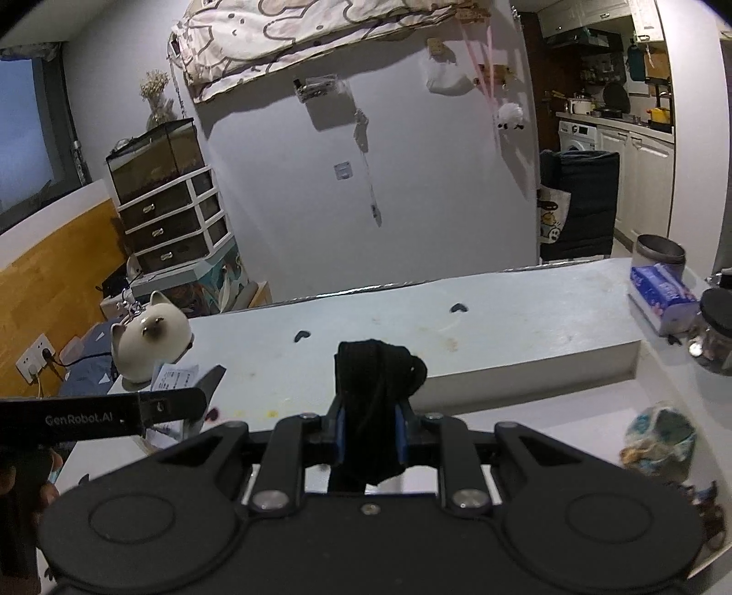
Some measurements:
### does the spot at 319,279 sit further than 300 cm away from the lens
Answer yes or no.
no

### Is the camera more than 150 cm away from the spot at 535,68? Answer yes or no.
yes

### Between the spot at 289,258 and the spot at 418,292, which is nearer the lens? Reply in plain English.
Between the spot at 418,292 and the spot at 289,258, the one closer to the camera is the spot at 418,292.

